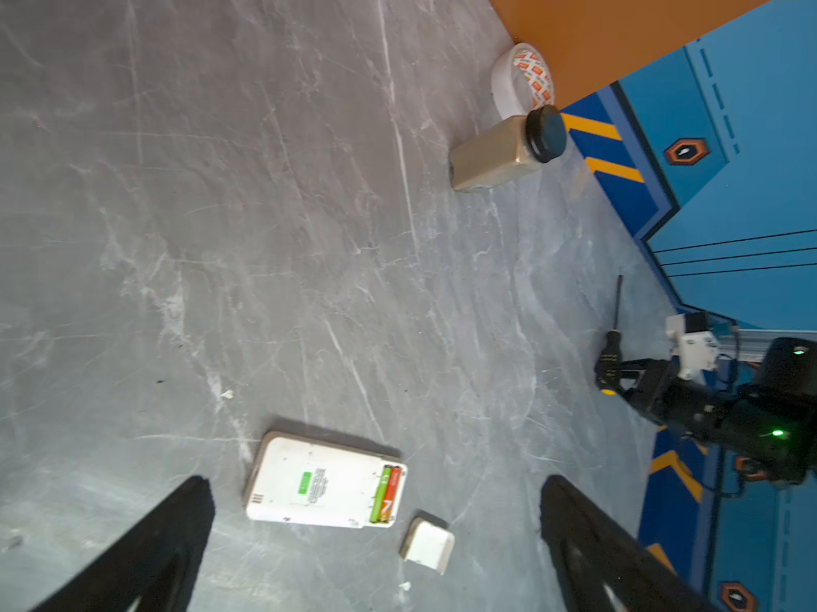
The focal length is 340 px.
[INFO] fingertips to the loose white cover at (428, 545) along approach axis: 140 mm
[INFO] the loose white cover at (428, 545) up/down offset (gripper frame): 269 mm down
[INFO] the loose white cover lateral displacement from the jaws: 53 mm right
